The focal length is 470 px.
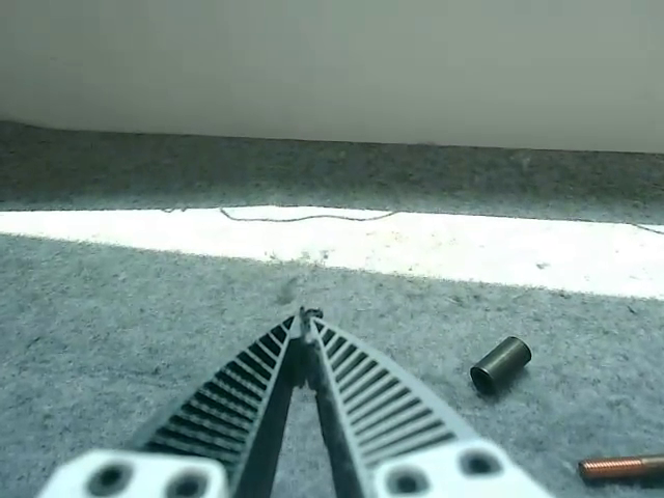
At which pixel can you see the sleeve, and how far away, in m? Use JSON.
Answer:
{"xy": [500, 363], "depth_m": 0.264}

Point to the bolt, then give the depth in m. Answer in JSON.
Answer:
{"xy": [623, 468], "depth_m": 0.228}

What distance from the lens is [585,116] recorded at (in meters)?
0.448

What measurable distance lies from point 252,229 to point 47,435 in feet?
0.645

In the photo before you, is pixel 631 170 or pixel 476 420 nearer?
pixel 476 420

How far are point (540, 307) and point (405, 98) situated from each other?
245 mm

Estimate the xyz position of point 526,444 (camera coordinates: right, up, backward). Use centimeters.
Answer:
(10.1, -10.2, -24.4)

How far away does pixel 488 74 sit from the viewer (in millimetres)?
435

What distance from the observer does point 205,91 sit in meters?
0.480

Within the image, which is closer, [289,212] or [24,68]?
[289,212]

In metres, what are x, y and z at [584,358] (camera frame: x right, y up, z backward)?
(0.152, -0.067, -0.282)

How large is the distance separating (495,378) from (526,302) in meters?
0.081

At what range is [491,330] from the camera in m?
0.301

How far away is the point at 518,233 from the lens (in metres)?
0.372

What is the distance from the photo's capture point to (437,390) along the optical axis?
0.880ft

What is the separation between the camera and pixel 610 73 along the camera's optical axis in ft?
1.382

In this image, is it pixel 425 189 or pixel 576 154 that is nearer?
pixel 425 189

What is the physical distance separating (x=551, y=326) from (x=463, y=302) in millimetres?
56

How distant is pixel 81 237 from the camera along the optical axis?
383mm
